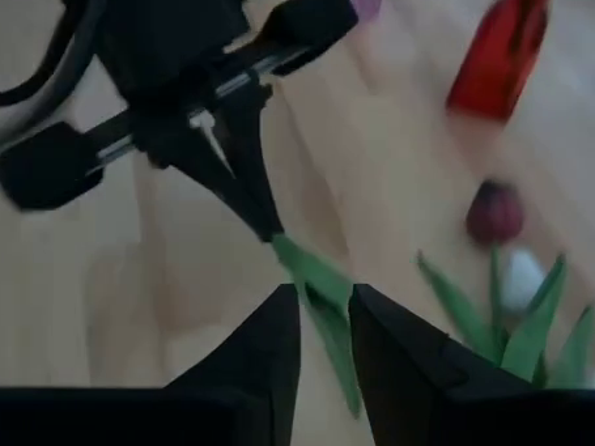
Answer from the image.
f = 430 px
The actual distance between pixel <224, 321> and pixel <215, 314> is close to 0.3 inches.
The camera sees pixel <224, 321> at a depth of 10.8 inches.
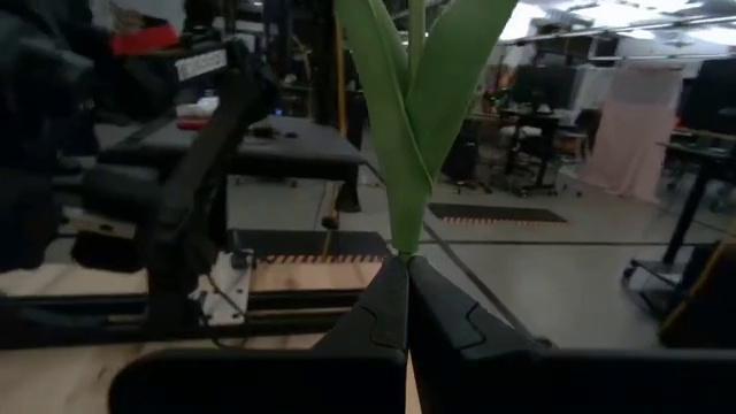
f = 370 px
The actual distance between pixel <237, 155> and pixel <567, 119> is close to 178.4 inches.
The camera sees pixel <567, 119> at a depth of 171.3 inches.
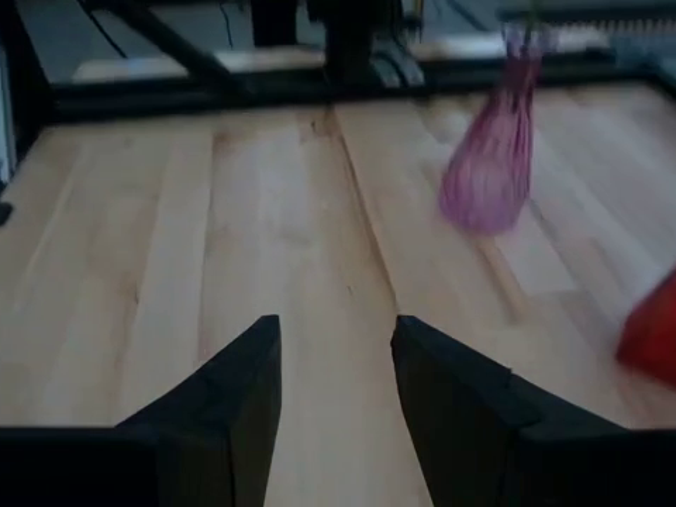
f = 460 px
The actual distance between pixel <658, 230> and pixel <479, 365> is close to 15.3 inches.
The camera sees pixel <535, 278> at a depth of 13.6 inches.
